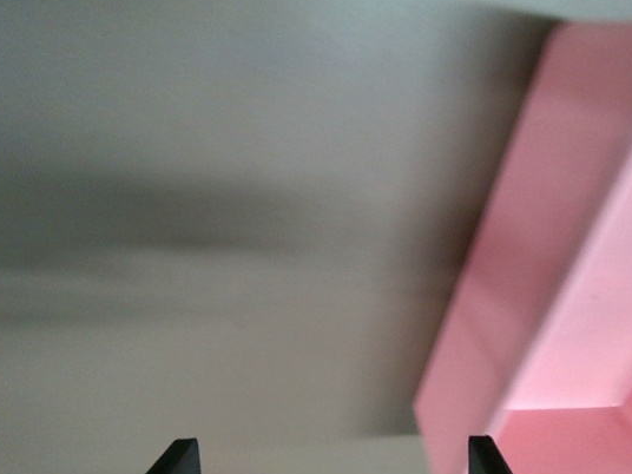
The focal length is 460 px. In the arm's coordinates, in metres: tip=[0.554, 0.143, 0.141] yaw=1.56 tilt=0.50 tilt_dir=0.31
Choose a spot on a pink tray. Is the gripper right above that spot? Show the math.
Pink tray: at (588, 344)
Spot straight below the gripper: (304, 246)
Gap right in the picture ≈ 0.232 m
Gap up in the picture ≈ -0.122 m
Picture right, in the arm's axes = (cos(yaw), sin(yaw)) = (cos(1.56), sin(1.56)) = (0.011, 1.000)
Picture up, in the arm's axes = (-sin(yaw), cos(yaw)) = (-1.000, 0.011)
Move = gap right × picture right + gap up × picture up = 0.232 × (0.011, 1.000) + (-0.122) × (-1.000, 0.011) = (0.125, 0.231) m
Target = tip + move = (0.554, 0.143) + (0.125, 0.231) = (0.679, 0.374) m
Distance to move = √(0.125² + 0.231²) = 0.263 m
Lined up (within 0.02 m)? 0.263 ≥ 0.02, so no
